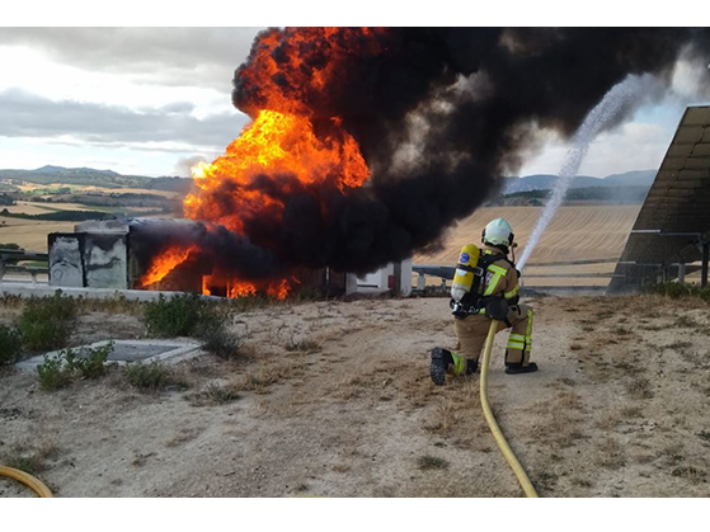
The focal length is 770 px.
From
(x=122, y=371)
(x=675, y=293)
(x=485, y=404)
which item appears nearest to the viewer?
(x=485, y=404)

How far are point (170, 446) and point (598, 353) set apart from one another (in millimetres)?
5338

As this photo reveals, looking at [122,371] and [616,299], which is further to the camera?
[616,299]

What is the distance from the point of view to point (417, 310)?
48.3ft

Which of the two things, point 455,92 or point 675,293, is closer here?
point 675,293

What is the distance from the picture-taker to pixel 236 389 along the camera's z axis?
8.40m

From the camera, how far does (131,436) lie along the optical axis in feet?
22.9

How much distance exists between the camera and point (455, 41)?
20851mm

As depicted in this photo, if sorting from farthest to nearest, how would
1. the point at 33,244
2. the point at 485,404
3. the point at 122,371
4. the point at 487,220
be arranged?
the point at 487,220 > the point at 33,244 > the point at 122,371 > the point at 485,404

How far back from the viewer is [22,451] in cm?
666

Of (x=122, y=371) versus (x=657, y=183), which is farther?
(x=657, y=183)

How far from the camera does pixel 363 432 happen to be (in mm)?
6777

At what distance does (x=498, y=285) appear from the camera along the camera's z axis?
8344mm

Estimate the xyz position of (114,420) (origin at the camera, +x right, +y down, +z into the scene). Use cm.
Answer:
(-226, 146, 740)

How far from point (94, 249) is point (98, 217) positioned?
2789 mm

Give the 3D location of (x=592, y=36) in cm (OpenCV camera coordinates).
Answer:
(647, -627, 2084)

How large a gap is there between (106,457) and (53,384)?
2.12 meters

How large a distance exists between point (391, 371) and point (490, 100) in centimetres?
1414

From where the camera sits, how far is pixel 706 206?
19118 millimetres

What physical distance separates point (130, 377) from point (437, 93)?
1532cm

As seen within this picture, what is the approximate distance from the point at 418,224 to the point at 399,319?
9.33m

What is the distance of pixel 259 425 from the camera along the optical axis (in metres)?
7.07

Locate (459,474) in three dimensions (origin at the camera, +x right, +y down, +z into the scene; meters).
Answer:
(0.77, 1.53, 5.67)
